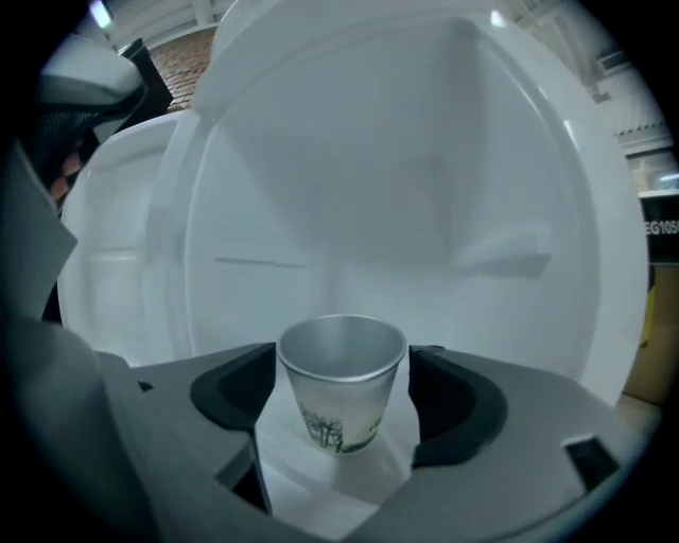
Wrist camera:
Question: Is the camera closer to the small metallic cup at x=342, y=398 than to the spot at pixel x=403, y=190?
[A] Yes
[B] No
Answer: A

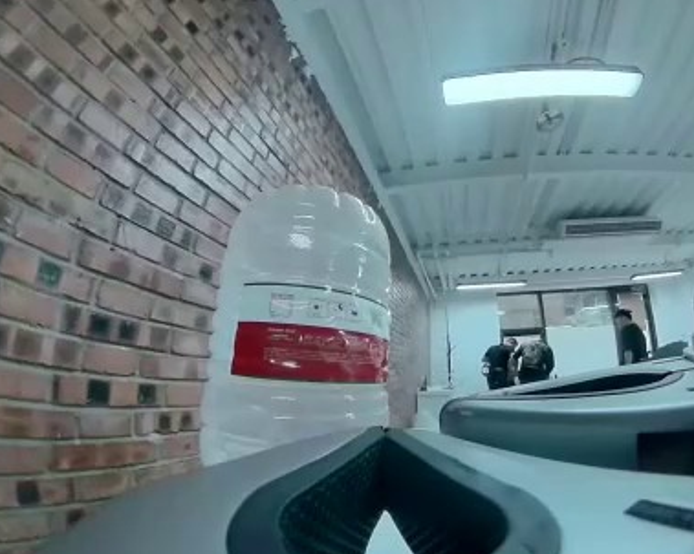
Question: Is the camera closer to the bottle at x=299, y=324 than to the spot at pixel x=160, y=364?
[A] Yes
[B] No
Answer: A

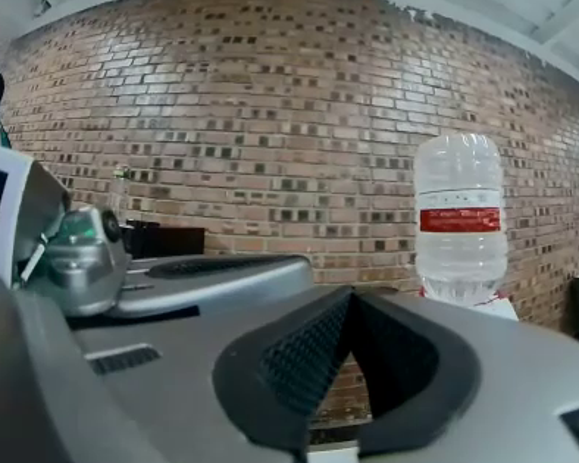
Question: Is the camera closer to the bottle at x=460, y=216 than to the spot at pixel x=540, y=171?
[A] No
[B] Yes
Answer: B

